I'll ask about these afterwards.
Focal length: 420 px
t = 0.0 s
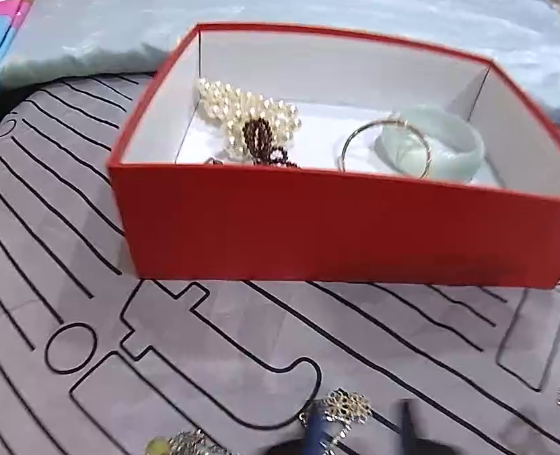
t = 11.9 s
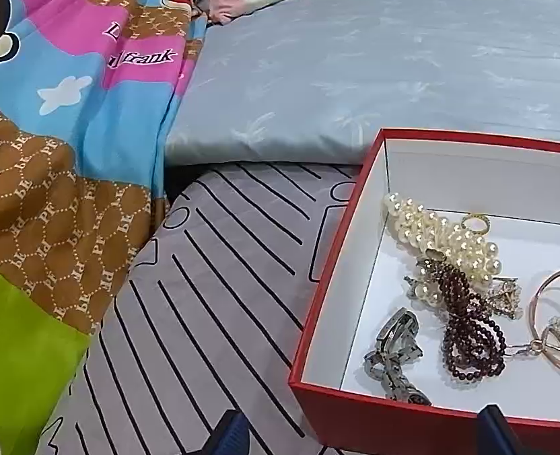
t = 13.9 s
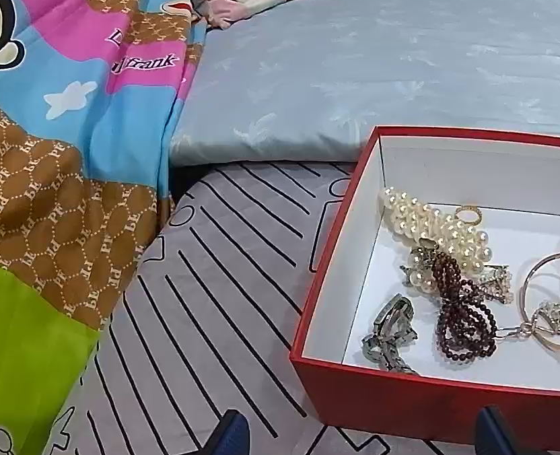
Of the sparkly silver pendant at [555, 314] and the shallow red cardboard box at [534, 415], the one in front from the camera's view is the shallow red cardboard box.
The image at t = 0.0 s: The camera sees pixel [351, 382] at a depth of 15.9 cm.
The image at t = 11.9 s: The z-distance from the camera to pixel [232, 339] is 23.5 cm.
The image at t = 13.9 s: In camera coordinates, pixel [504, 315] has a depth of 20.8 cm.
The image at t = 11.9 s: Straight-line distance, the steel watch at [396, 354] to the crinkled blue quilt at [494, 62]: 36.4 cm.
